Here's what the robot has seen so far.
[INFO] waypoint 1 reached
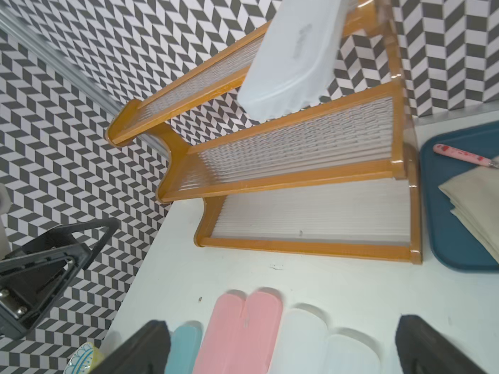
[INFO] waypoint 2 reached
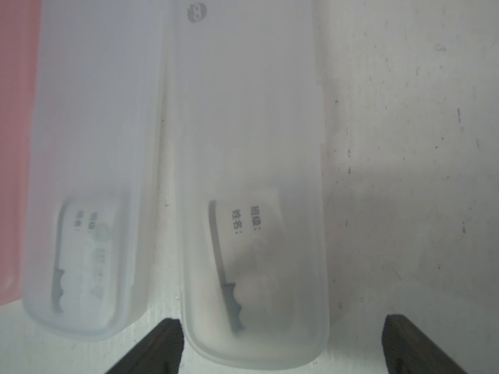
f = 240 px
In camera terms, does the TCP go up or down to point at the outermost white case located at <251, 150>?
Up
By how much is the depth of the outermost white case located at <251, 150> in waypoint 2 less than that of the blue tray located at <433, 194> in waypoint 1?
245 mm
